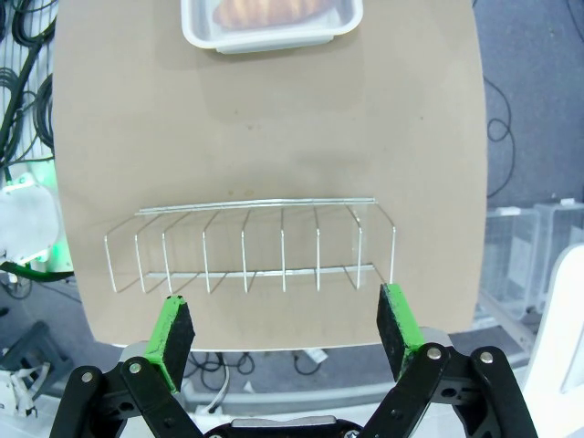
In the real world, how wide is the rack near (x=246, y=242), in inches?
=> Roughly 4.5 inches
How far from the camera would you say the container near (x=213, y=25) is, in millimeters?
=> Roughly 347 millimeters
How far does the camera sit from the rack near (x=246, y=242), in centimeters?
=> Roughly 41.1 centimeters
